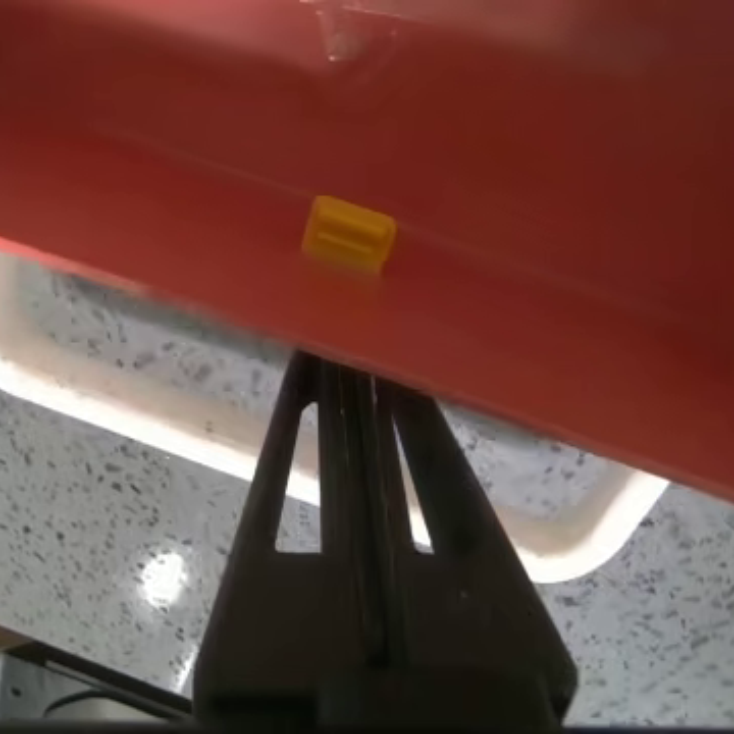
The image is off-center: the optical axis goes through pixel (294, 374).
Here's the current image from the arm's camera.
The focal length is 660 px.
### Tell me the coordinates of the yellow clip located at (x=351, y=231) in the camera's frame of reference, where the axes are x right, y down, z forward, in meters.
(0.010, -0.025, 0.118)

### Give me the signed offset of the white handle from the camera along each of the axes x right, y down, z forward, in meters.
(-0.024, 0.012, 0.154)

